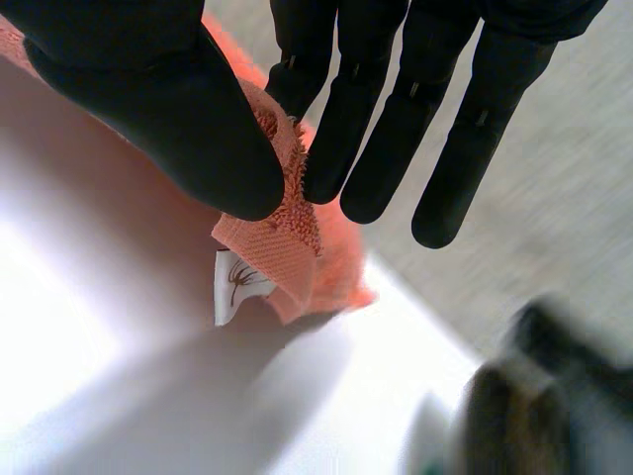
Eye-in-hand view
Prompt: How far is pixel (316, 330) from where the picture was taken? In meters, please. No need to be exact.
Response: 0.30

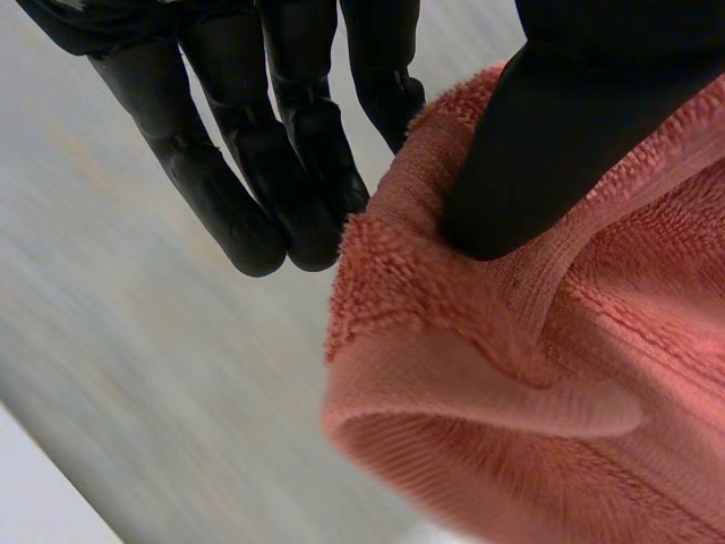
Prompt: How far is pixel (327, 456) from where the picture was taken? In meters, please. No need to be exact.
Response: 0.51

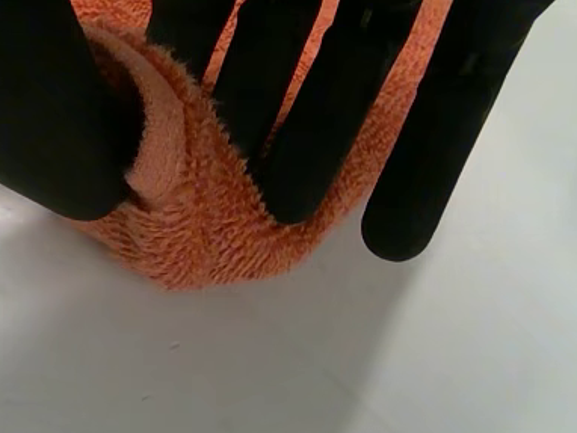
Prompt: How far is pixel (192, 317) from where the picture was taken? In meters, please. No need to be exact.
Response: 0.13

